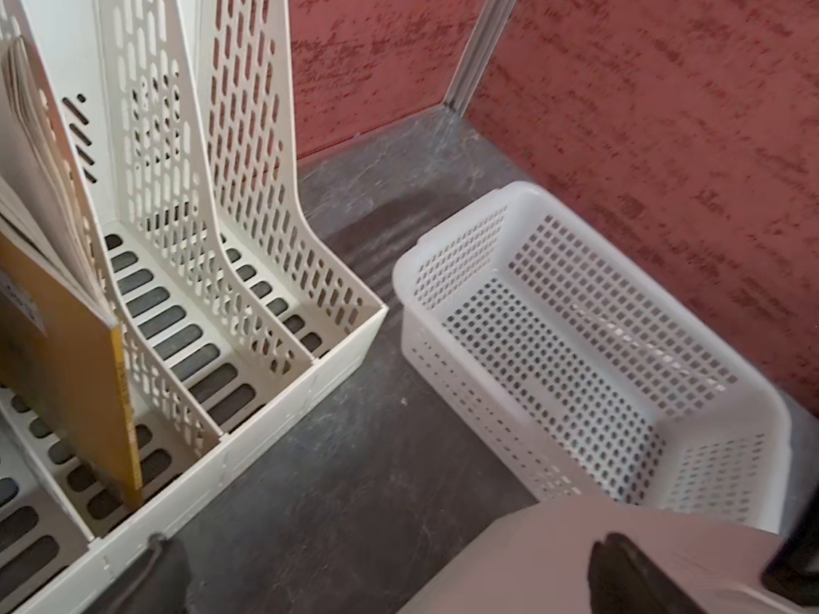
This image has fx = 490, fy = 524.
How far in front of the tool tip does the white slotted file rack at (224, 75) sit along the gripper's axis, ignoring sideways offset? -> 37.8 cm.
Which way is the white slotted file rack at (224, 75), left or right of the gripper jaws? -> Left.
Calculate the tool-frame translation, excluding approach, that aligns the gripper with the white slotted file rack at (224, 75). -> 13.7 cm to the left; 4.7 cm up.
